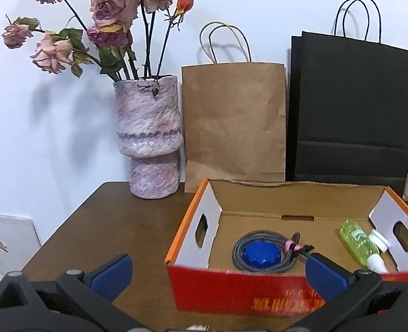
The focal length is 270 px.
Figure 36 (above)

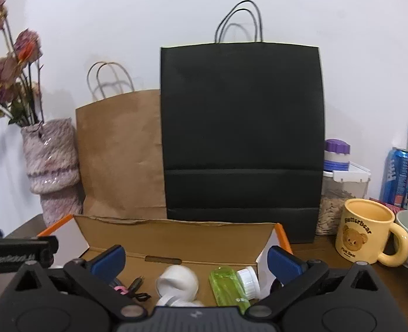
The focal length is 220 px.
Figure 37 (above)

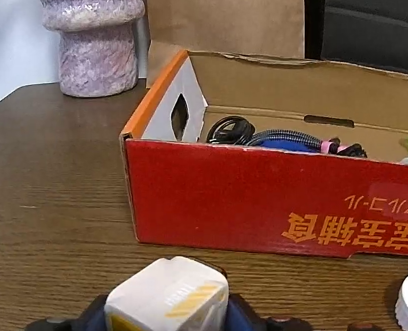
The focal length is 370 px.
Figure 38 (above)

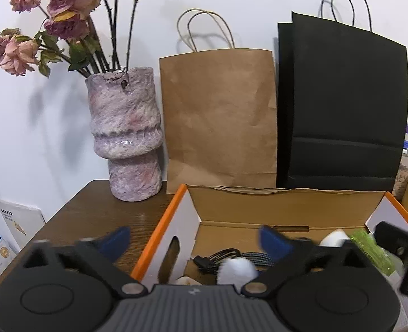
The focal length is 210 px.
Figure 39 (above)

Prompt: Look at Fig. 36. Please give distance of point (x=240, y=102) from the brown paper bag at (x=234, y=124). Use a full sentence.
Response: A string stretched from point (x=240, y=102) to the brown paper bag at (x=234, y=124) would measure 4.4 cm.

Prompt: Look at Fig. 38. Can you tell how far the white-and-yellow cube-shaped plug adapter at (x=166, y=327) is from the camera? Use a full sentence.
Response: The white-and-yellow cube-shaped plug adapter at (x=166, y=327) appears at a camera distance of 11.3 cm.

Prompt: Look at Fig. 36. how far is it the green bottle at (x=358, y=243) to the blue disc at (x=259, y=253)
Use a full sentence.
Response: The green bottle at (x=358, y=243) and the blue disc at (x=259, y=253) are 14.6 cm apart.

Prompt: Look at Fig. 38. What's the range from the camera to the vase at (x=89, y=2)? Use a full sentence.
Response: The distance between the lens and the vase at (x=89, y=2) is 39.5 cm.

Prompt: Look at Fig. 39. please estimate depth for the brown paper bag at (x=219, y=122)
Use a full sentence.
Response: In camera coordinates, the brown paper bag at (x=219, y=122) has a depth of 35.2 cm.

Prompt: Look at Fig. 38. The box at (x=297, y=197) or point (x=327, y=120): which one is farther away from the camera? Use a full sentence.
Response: Given the box at (x=297, y=197) and point (x=327, y=120), the farther one from the lens is point (x=327, y=120).

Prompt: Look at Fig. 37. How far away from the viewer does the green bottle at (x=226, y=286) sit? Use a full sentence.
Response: By my estimate, the green bottle at (x=226, y=286) is 21.4 cm from the camera.

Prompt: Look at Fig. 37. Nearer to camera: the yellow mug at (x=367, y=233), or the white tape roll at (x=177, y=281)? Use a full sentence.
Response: Looking at the yellow mug at (x=367, y=233) and the white tape roll at (x=177, y=281), what sits nearer the lens is the white tape roll.

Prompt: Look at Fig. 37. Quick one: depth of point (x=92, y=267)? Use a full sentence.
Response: Point (x=92, y=267) has a depth from the camera of 8.3 cm.

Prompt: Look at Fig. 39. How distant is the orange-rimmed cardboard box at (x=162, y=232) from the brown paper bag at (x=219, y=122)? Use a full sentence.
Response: In the real scene, the brown paper bag at (x=219, y=122) and the orange-rimmed cardboard box at (x=162, y=232) are separated by 21.6 cm, point to point.

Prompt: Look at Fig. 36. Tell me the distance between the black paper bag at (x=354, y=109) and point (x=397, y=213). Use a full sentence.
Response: The 3D distance between the black paper bag at (x=354, y=109) and point (x=397, y=213) comes to 20.2 cm.

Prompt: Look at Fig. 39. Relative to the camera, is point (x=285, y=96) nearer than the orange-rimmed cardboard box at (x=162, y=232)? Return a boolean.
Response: false

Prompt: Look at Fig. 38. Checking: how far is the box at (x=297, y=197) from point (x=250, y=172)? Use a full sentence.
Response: The real-world distance between the box at (x=297, y=197) and point (x=250, y=172) is approximately 3.0 cm.

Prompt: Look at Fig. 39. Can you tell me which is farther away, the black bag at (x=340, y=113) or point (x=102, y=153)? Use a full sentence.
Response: Out of the black bag at (x=340, y=113) and point (x=102, y=153), the one further from the camera is point (x=102, y=153).

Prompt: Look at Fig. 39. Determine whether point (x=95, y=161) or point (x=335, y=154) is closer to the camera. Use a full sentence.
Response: Weighing point (x=95, y=161) against point (x=335, y=154) for camera distance, the nearer is point (x=335, y=154).

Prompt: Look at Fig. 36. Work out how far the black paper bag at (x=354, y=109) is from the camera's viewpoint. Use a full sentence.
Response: Seen from the camera, the black paper bag at (x=354, y=109) lies at a depth of 43.7 cm.

